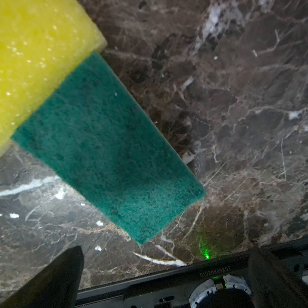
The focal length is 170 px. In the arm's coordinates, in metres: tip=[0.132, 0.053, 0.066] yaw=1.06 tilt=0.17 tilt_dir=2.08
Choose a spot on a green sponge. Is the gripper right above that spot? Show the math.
Green sponge: pixel (107, 144)
Where the gripper would land: (158, 210)
Error right in the image ≈ -0.034 m
Error up in the image ≈ 0.050 m
Image right, in the arm's axes = (cos(yaw), sin(yaw)) = (cos(1.06), sin(1.06)) = (0.489, 0.872)
Image up, in the arm's axes = (-sin(yaw), cos(yaw)) = (-0.872, 0.489)
Move = error right * image right + error up * image up = -0.034 * (0.489, 0.872) + 0.050 * (-0.872, 0.489) = (-0.060, -0.005) m
Target = tip + move = (0.132, 0.053) + (-0.060, -0.005) = (0.072, 0.048) m
Distance to move = sqrt((-0.060)^2 + (-0.005)^2) = 0.060 m
Lined up (within 0.02 m)? 0.060 >= 0.02, so no
